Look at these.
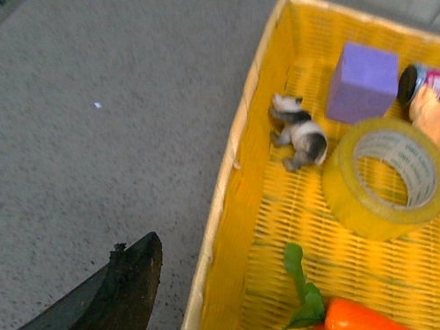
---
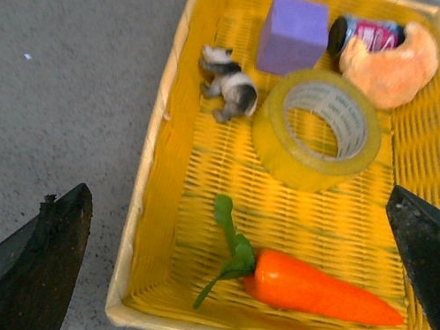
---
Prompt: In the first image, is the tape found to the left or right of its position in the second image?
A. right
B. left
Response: A. right

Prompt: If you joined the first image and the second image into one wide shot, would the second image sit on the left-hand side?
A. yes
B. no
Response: B. no

